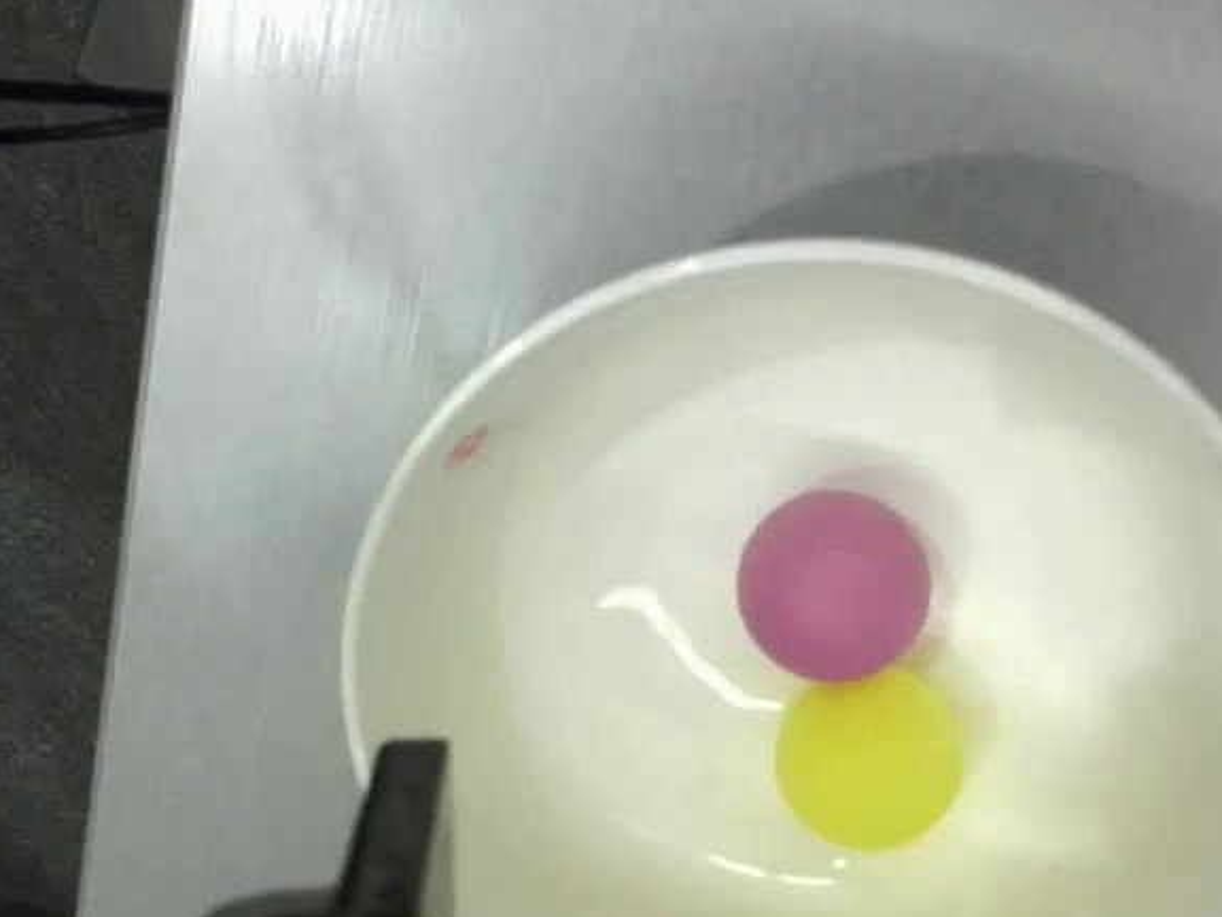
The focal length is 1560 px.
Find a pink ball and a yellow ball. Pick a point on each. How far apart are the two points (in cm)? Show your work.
Pink ball: pixel (834, 580), depth ≈ 32.0 cm
Yellow ball: pixel (870, 733), depth ≈ 32.9 cm
Difference in the image plane ≈ 3.3 cm
Depth difference = 32.9 - 32.0 = 0.9 cm
Distance = sqrt(difference in the image plane^2 + depth difference^2) = sqrt(3.3^2 + 0.9^2) = 3.4 cm
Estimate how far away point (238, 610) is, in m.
0.386
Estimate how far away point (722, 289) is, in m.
0.269
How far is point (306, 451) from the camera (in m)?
0.366
